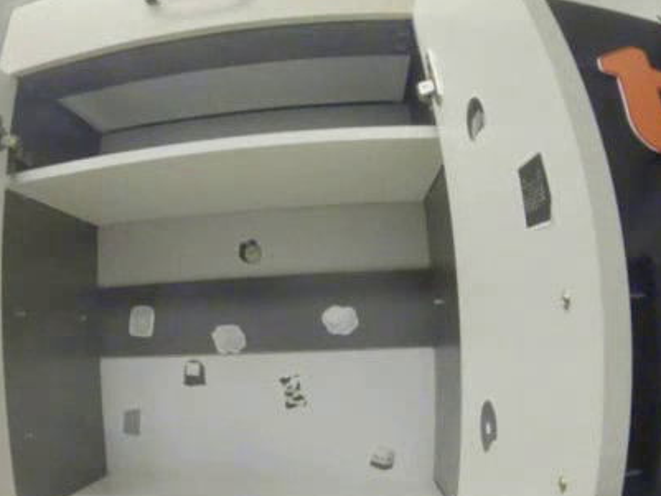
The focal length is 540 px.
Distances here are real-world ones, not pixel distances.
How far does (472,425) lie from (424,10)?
44.4 cm

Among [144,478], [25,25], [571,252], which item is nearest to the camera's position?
[571,252]

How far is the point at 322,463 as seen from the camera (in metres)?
0.71

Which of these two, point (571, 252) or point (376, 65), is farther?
point (376, 65)

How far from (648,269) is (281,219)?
0.66 meters

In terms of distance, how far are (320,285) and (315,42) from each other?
1.266 ft

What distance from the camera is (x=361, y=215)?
0.78 meters

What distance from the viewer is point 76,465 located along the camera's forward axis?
597 millimetres

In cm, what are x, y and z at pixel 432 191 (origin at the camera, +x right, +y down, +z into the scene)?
(13.2, -8.5, 67.6)

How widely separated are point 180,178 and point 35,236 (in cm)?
19.3

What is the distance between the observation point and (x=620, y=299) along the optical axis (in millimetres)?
206

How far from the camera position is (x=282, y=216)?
0.79 meters

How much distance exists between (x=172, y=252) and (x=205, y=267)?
0.186 ft

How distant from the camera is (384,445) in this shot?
2.347ft

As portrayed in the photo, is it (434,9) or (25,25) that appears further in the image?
(25,25)

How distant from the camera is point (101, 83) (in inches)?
23.83

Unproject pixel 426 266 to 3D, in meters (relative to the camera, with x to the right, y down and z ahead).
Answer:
(0.140, 0.026, 0.765)

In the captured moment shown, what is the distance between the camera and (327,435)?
2.370ft

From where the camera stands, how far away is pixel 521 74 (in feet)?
0.89

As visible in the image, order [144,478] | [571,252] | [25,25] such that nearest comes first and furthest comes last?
[571,252] → [25,25] → [144,478]

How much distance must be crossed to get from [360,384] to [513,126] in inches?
21.18

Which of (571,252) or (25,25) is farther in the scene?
(25,25)

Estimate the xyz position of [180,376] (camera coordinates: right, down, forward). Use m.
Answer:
(-0.220, 0.212, 0.731)
